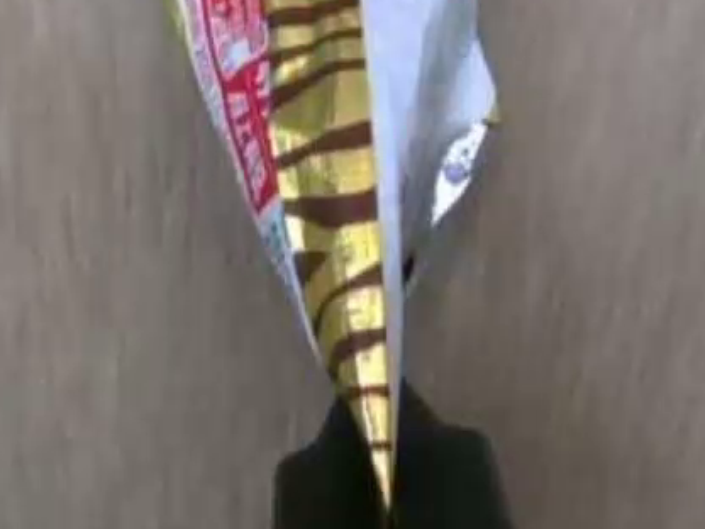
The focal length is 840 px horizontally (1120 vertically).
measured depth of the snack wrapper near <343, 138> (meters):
0.102
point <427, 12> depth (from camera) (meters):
0.105
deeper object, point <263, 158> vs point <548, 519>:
point <548, 519>
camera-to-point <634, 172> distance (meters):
0.141
